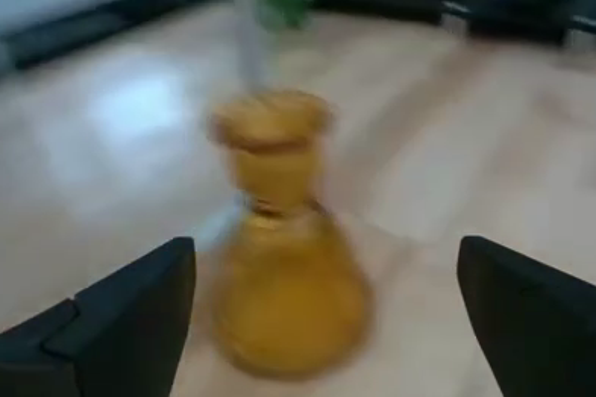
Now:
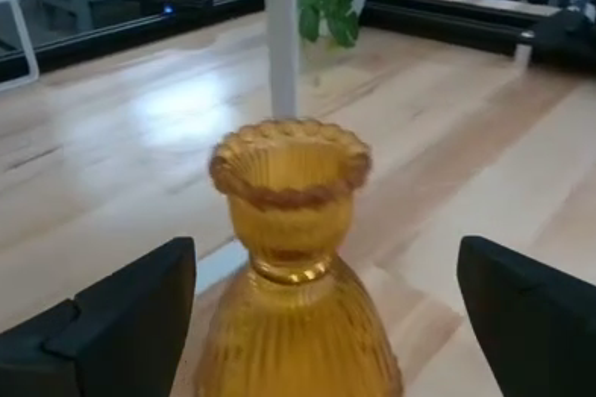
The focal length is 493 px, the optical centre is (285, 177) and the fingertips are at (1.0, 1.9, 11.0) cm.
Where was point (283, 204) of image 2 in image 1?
[275, 150]
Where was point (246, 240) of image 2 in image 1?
[247, 186]
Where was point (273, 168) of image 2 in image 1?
[263, 126]
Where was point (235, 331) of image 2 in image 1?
[242, 264]
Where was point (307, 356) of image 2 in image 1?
[299, 278]
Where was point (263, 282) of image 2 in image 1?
[259, 221]
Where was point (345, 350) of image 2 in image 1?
[326, 275]
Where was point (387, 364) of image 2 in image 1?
[361, 282]
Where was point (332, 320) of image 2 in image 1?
[316, 250]
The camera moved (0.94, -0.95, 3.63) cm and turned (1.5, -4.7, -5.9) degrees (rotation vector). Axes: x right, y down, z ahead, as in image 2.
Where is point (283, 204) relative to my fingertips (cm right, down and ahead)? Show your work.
Same point in image 1: (275, 150)
Lens distortion: small
Without the rotation = (275, 150) rotated by (-1.5, 4.7, 5.9) degrees = (318, 164)
Shift in y = 164 - 204 = -40 px
Pixels from centre = 164 - 177 = -13 px
Depth = (focal length * move down - pixels from centre * move ahead) / shift = (493 * (-0.95) - (-13) * 3.63) / (-40) = (-468.35 - (-47.19)) / (-40) = -421.16 / (-40) = 10.5 cm
Right of the camera = (x - centre x) * depth / focal length = (283 - 285) * 10.5 / 493 = 0.0 cm
Down from the camera = (y - centre y) * depth / focal length = (204 - 177) * 10.5 / 493 = 0.6 cm
Offset = (right, down, depth) - fingertips = (0.0, 0.6, 10.5) - (1.0, 1.9, 11.0) = (-1.0, -1.3, -0.5) cm
Would closing now pinch that exact spot? maybe
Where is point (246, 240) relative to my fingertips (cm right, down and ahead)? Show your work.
Same point in image 1: (247, 186)
Lens distortion: small
Without the rotation = (247, 186) rotated by (-1.5, 4.7, 5.9) degrees = (286, 197)
Shift in y = 197 - 240 = -43 px
Pixels from centre = 197 - 177 = 20 px
Depth = (focal length * move down - pixels from centre * move ahead) / shift = (493 * (-0.95) - 20 * 3.63) / (-43) = (-468.35 - 72.6) / (-43) = -540.95 / (-43) = 12.6 cm
Right of the camera = (x - centre x) * depth / focal length = (246 - 285) * 12.6 / 493 = -1.0 cm
Down from the camera = (y - centre y) * depth / focal length = (240 - 177) * 12.6 / 493 = 1.6 cm
Offset = (right, down, depth) - fingertips = (-1.0, 1.6, 12.6) - (1.0, 1.9, 11.0) = (-2.0, -0.3, 1.6) cm
Would closing now pinch that exact spot? no
